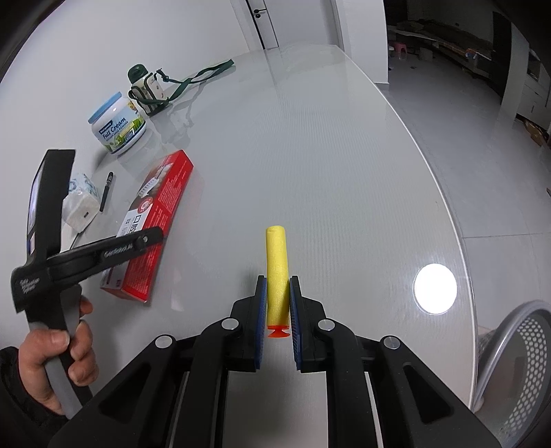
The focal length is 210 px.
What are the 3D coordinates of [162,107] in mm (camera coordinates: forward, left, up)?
(529, 377, 422)

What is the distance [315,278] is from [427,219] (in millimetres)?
128

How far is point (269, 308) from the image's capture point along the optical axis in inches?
4.30

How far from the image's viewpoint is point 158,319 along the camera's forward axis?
0.629 ft

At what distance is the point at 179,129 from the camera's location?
39.3cm

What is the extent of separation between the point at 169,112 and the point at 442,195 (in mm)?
666

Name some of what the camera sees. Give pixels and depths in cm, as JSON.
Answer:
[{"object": "yellow foam dart", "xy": [276, 272], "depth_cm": 12.1}, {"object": "table", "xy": [310, 155], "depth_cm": 24.7}]

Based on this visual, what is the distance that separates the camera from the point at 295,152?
254 millimetres

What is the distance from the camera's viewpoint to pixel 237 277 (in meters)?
0.193

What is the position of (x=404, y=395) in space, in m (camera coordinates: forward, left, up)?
(0.039, -0.037, -0.046)

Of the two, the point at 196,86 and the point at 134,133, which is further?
the point at 196,86

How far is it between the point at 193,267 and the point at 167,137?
0.345 m

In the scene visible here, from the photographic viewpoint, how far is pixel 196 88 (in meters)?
0.541

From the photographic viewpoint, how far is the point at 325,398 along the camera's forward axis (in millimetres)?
125

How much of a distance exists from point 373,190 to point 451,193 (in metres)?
1.188

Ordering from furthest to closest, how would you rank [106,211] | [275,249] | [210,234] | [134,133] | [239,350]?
[134,133], [106,211], [210,234], [275,249], [239,350]

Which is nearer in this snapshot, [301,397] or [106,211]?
[301,397]

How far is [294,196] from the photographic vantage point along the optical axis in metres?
0.221
